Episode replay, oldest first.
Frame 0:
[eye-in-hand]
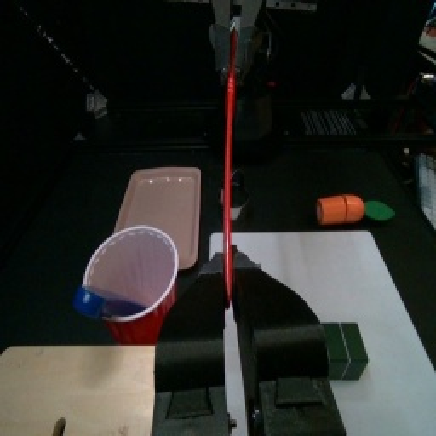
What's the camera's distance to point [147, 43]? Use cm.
81.1

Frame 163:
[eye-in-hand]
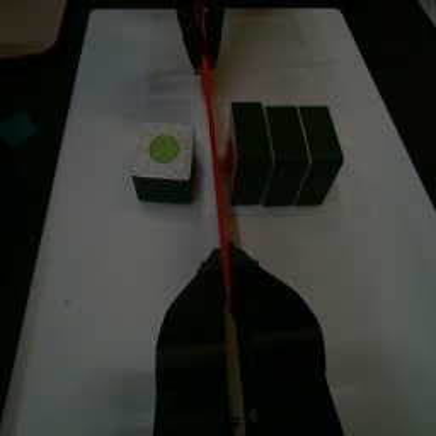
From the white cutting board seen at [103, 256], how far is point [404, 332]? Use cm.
16.6

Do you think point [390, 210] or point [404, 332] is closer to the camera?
point [404, 332]

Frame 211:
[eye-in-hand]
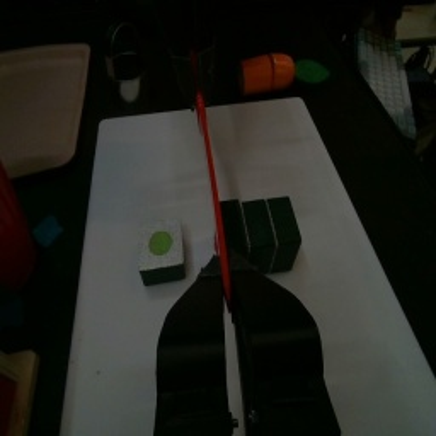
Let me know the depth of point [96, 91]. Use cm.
35.7

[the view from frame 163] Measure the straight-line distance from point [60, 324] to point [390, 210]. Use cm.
19.9

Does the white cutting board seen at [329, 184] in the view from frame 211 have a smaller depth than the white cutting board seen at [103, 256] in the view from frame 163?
Nope

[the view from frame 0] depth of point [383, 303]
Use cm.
35.1

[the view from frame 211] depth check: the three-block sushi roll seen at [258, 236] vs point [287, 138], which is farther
point [287, 138]

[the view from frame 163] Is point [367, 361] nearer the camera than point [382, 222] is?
Yep

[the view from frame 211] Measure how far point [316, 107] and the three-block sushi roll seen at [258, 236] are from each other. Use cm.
21.4

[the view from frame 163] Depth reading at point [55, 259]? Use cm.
14.4

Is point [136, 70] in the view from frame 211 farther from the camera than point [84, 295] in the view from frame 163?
Yep

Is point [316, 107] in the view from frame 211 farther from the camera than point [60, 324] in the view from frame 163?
Yep

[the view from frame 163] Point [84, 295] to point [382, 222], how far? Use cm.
17.8

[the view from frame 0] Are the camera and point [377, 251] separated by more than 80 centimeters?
Nope

